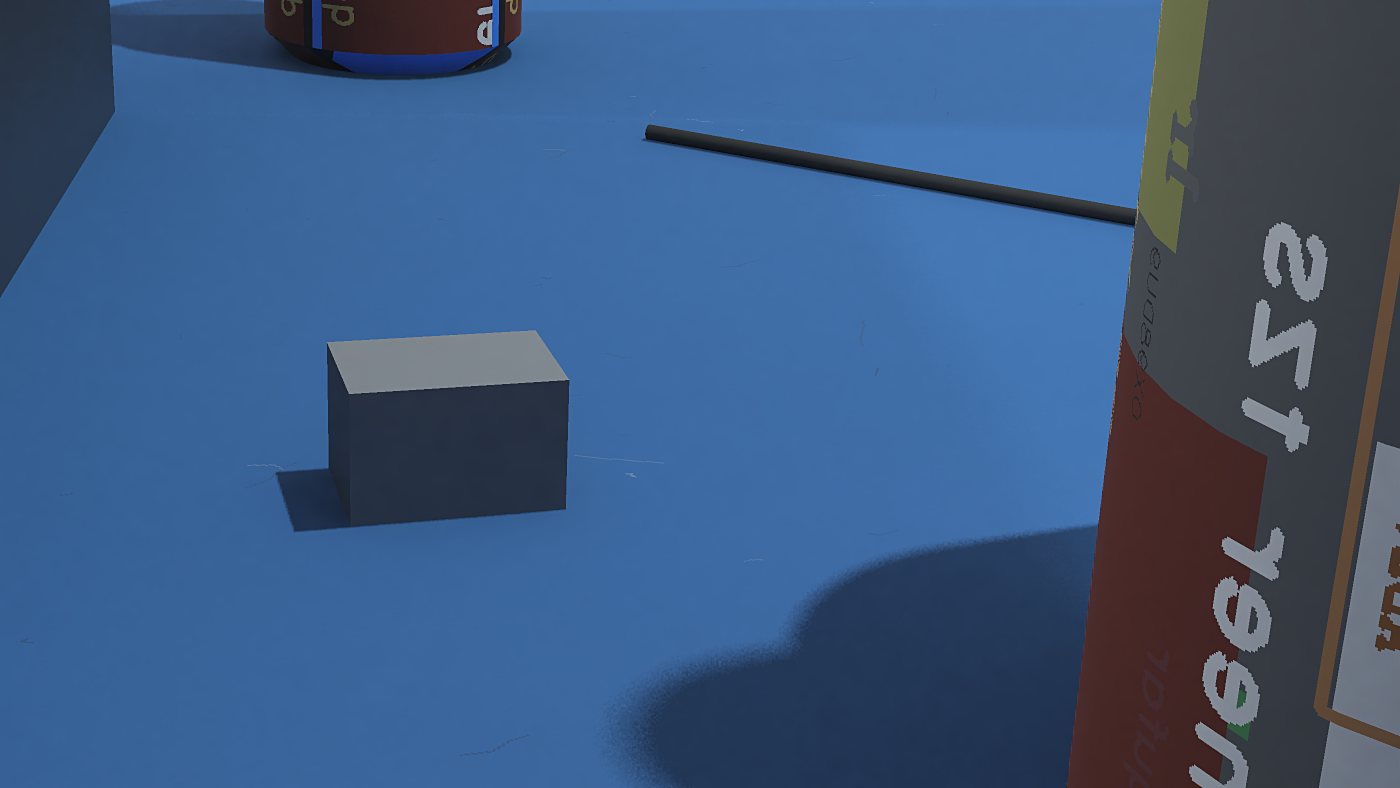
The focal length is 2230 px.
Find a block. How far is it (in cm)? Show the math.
Position in the image: (446, 427)
Opposite edges: (328, 434), (567, 421)
Size in pixels = √((567 − 328)² + (434 − 421)²) = 239 px
Physical size ≈ 3.1 cm
Distance from the camera = focal length × physical size ÷ size in pixels = 2230 × 3.1 ÷ 239 = 28.9 cm
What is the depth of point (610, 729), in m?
0.239
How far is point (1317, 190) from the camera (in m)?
0.157
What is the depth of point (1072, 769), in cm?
20.4
